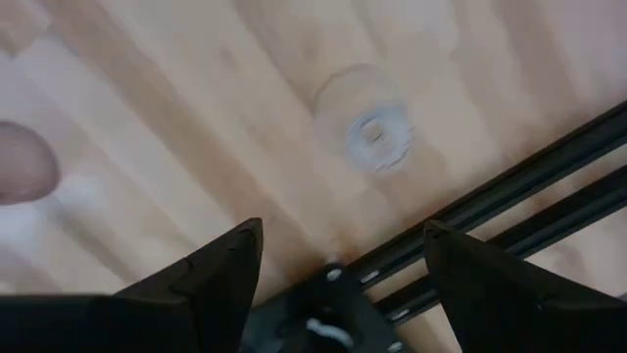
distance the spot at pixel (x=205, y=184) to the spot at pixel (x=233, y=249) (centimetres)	19
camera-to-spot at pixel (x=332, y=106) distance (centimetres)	24
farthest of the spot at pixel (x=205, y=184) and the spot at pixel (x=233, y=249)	spot at pixel (x=205, y=184)
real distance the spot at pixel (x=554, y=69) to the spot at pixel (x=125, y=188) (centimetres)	34
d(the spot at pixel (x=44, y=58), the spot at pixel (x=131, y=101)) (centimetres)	7
